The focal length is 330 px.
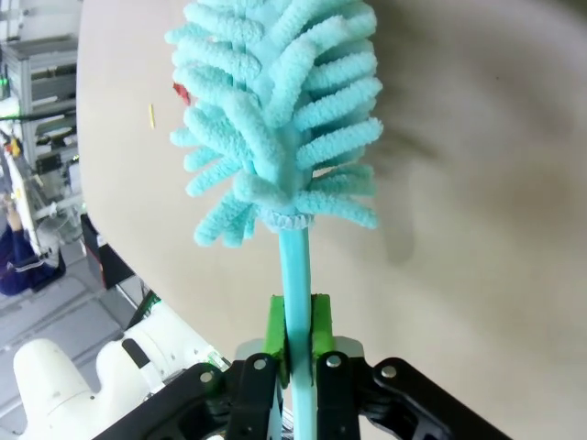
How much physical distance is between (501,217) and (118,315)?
364.6cm

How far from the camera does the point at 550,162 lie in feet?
0.420

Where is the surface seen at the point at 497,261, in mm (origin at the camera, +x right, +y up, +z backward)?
(116, -20, -164)

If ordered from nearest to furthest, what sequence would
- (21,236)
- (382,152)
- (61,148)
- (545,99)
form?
(545,99) < (382,152) < (61,148) < (21,236)

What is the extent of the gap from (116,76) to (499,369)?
452mm

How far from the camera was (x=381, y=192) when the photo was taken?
0.192 meters

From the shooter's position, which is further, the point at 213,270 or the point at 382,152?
the point at 213,270

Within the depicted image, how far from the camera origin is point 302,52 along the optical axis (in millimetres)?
77

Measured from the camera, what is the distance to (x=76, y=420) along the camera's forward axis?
1.181 feet

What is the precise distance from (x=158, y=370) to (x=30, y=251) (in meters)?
1.906

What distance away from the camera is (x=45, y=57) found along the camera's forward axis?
117.3 centimetres

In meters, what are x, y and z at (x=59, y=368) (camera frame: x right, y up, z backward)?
(-0.367, -0.222, -0.393)

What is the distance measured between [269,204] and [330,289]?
0.545 feet

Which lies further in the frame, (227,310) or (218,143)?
(227,310)

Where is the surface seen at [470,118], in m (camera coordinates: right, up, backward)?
(0.090, 0.054, -0.146)

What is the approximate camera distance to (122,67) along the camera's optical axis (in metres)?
0.296

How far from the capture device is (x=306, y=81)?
0.086m

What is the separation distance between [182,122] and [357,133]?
0.222 metres

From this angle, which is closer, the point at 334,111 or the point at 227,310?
the point at 334,111

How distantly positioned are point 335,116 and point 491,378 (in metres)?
0.215

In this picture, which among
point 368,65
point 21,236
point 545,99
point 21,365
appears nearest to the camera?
point 368,65

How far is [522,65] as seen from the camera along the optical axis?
0.119 m

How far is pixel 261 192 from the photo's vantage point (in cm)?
8.7
